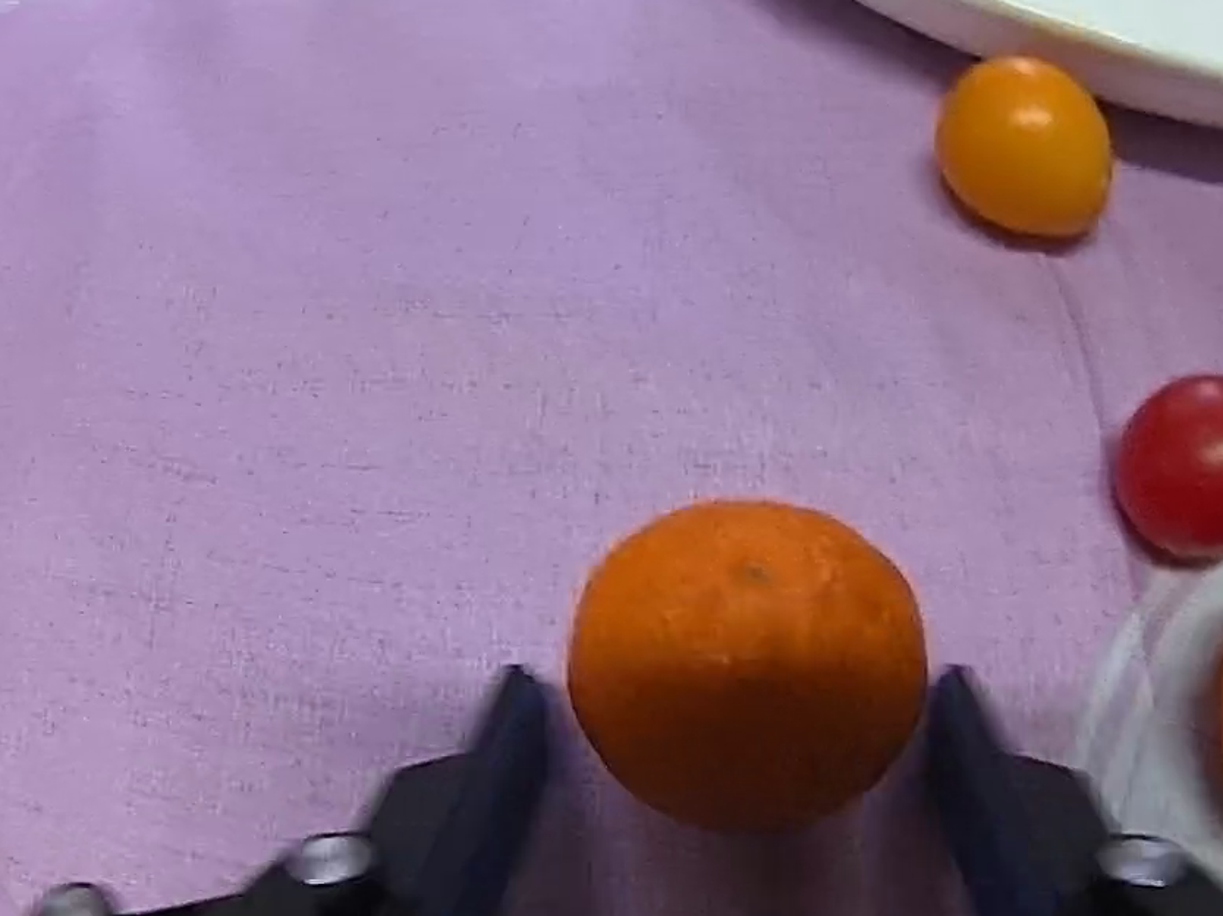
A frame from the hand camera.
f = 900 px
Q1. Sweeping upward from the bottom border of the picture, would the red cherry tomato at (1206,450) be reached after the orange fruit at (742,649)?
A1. Yes

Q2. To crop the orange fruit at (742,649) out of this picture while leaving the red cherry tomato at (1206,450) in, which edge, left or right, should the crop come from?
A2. Left

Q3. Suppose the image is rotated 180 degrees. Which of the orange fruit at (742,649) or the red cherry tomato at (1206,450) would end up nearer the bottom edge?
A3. The red cherry tomato

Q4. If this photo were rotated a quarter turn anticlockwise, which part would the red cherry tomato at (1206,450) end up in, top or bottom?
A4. Top

